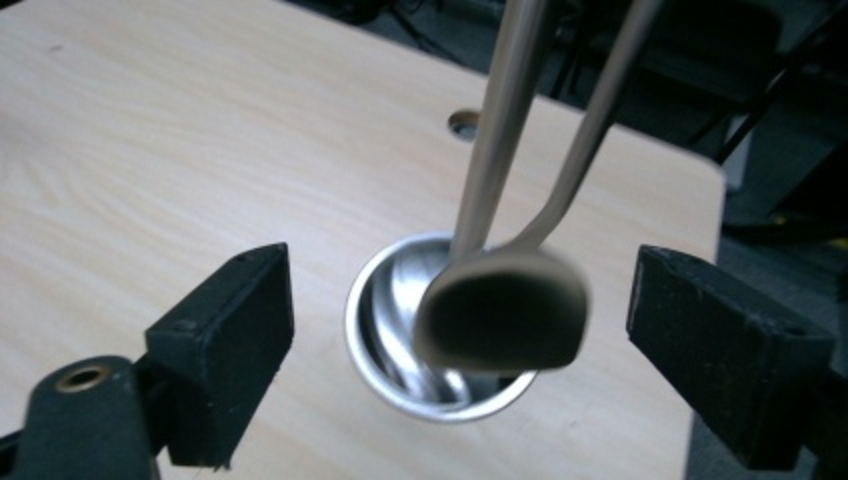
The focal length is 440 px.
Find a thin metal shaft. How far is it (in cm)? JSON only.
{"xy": [517, 81], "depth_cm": 14.9}
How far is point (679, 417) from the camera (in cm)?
29.4
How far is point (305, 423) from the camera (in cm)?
27.3
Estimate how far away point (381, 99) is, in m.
0.460
